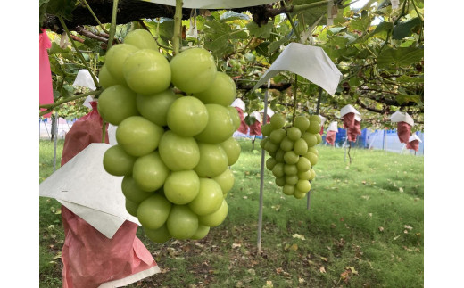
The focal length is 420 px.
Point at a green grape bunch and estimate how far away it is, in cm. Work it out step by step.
Pixel: (170, 136)
Edge pixels: (147, 31), (192, 238)
Apparent size = sqrt((192 - 147)^2 + (238 - 31)^2) = 212 px
Physical size: about 19.1 cm
Distance from the camera = focal length * physical size / apparent size = 420 * 19.1 / 212 = 37.8 cm
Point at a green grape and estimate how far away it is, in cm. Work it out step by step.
Pixel: (193, 69)
Edge pixels: (172, 81), (213, 59)
Apparent size = sqrt((213 - 172)^2 + (81 - 59)^2) = 47 px
Physical size: about 4.1 cm
Distance from the camera = focal length * physical size / apparent size = 420 * 4.1 / 47 = 36.6 cm
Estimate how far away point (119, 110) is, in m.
0.383
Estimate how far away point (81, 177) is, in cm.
50.9
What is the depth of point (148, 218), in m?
0.380
